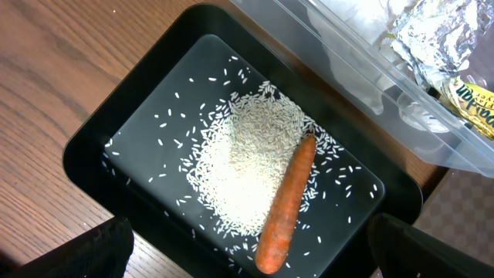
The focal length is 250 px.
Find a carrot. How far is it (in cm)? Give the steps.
Pixel: (276, 235)
Edges: (273, 200), (299, 207)
Apparent size = sqrt((299 - 273)**2 + (207 - 200)**2) = 27 px
Physical size ~ 2.4 cm
Depth = focal length * physical size / apparent size = 250 * 2.4 / 27 = 22.2 cm
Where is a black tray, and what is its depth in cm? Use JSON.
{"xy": [204, 27], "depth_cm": 23.5}
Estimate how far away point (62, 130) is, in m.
0.236
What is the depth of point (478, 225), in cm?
26.9
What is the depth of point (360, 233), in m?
0.256
